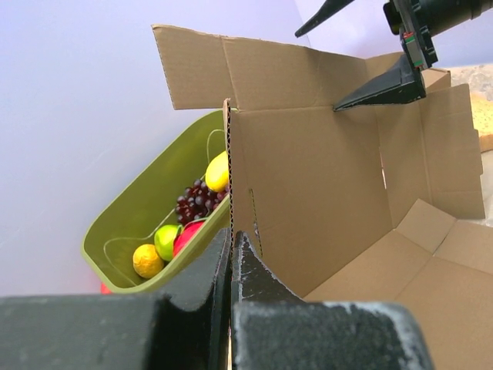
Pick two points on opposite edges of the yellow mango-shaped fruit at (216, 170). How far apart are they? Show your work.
Real size: about 6.9 cm
Opposite edges: (216, 156), (216, 191)
Size in the image = 191 - 156 = 35 px
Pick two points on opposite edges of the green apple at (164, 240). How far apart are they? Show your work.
Real size: about 6.0 cm
Opposite edges: (160, 257), (168, 225)
Size in the image = sqrt((168 - 160)^2 + (257 - 225)^2) = 33 px
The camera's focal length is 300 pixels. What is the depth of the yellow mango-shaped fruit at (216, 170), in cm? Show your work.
Depth = focal length * real size / size in the image = 300 * 6.9 / 35 = 59.1 cm
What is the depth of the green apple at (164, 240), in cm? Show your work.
Depth = focal length * real size / size in the image = 300 * 6.0 / 33 = 54.5 cm
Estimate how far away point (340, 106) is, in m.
0.30
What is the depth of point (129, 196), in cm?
58.0
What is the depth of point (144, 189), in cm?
59.9
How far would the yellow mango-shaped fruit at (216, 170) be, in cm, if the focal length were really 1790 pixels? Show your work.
Depth = focal length * real size / size in the image = 1790 * 6.9 / 35 = 352.9 cm
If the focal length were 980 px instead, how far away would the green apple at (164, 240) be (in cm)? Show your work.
Depth = focal length * real size / size in the image = 980 * 6.0 / 33 = 178.2 cm
